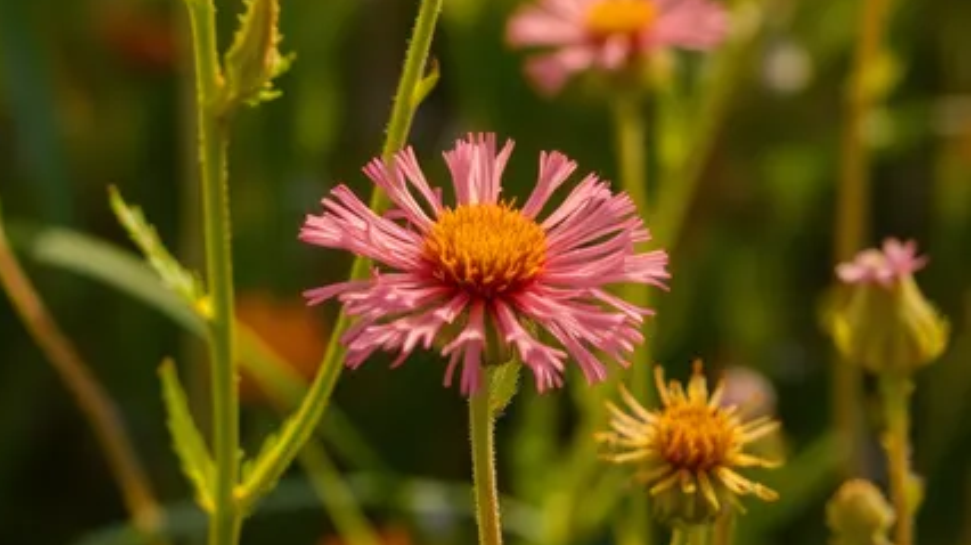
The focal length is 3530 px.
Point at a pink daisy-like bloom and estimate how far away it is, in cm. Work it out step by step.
Position in the image: (488, 265)
Edges: (302, 233), (662, 283)
Span in the image = sqrt((662 - 302)^2 + (283 - 233)^2) = 363 px
Actual span: about 4.3 cm
Distance = focal length * actual span / span in the image = 3530 * 4.3 / 363 = 41.8 cm
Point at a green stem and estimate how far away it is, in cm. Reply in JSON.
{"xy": [393, 142], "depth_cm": 42.6}
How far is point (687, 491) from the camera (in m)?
0.424
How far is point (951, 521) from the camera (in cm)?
68.2
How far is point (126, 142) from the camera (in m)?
0.756
